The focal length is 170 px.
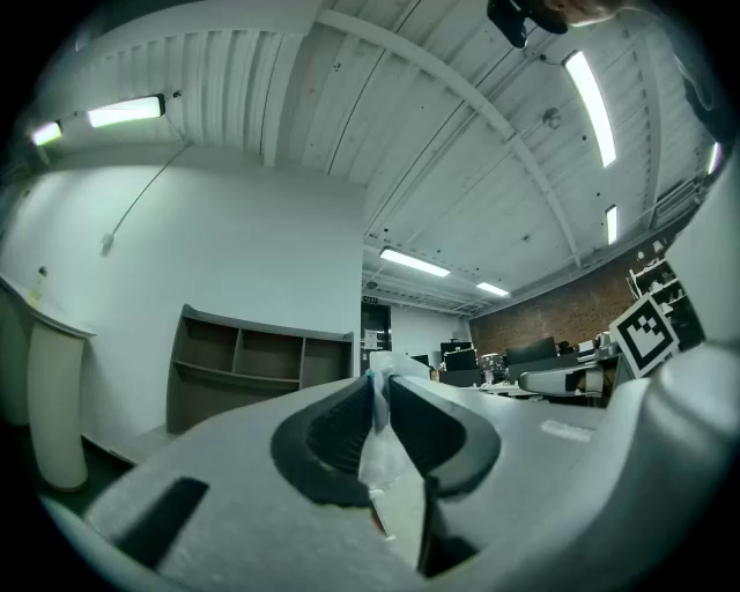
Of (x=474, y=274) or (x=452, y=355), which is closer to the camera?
(x=452, y=355)

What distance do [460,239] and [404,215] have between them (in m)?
1.038

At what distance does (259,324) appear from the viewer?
784 mm

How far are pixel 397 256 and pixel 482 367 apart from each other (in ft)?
6.363

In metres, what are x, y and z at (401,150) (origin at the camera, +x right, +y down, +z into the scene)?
(0.259, -1.324, 1.329)

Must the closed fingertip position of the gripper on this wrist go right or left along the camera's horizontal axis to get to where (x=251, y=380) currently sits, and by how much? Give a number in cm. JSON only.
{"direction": "left", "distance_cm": 59.9}

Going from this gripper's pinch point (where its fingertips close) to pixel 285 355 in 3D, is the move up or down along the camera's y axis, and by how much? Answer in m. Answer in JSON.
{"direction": "down", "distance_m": 0.264}

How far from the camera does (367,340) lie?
3850 millimetres

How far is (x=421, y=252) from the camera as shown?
2.758 metres

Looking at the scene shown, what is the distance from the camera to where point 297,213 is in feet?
3.872

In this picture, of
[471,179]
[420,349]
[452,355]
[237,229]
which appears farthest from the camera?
[420,349]

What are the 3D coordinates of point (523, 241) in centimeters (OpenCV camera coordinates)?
(253.1, -90.8, 235.7)

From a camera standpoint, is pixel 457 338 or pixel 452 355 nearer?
pixel 452 355

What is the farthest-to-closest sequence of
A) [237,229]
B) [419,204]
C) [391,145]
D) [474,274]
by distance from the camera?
[474,274], [419,204], [391,145], [237,229]

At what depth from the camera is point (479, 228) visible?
2206mm

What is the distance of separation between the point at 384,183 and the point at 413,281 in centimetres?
218.4

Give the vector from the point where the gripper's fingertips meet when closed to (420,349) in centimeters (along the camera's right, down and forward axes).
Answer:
(118.0, 135.3, 413.9)

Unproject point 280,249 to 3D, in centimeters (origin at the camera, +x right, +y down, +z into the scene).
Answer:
(-59.6, -29.2, 102.3)

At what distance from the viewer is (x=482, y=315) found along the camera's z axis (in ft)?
15.936

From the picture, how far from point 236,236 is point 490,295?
5.330 meters

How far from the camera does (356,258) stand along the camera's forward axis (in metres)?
1.278

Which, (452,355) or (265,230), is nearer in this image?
(265,230)

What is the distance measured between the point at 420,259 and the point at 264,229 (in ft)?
5.867

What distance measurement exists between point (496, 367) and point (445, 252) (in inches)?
75.58

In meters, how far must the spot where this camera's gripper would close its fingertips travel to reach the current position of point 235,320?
0.921

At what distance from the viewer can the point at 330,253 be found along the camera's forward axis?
1.184 meters

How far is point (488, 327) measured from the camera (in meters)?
4.768
